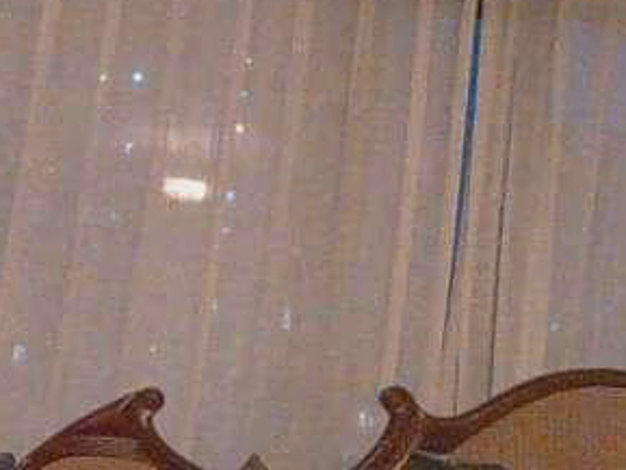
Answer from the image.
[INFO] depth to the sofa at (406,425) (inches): 79.4
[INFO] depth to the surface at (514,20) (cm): 289.0
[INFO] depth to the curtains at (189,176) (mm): 2584
